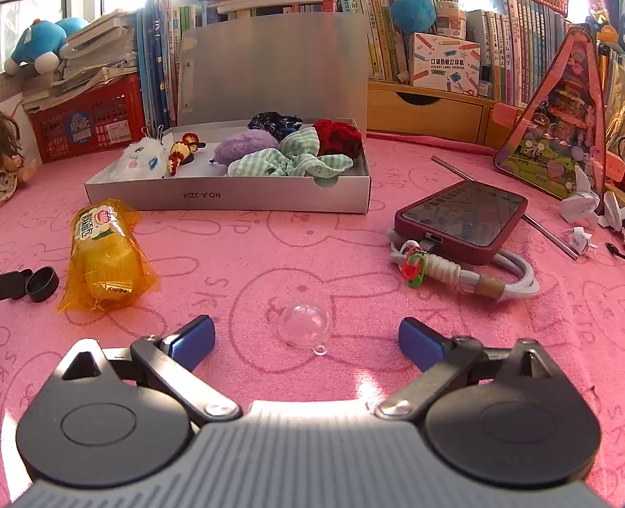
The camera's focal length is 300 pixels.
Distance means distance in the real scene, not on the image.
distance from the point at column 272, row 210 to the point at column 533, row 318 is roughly 22.4 centimetres
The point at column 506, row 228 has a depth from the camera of 19.5 centimetres.
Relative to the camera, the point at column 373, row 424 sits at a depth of 5.2 centimetres.
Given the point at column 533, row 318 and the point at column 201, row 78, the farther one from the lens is the point at column 201, row 78.
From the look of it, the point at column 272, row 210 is 26.0 centimetres from the camera.
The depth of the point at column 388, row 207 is 27.0 centimetres.
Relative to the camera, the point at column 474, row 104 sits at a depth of 40.2 centimetres.
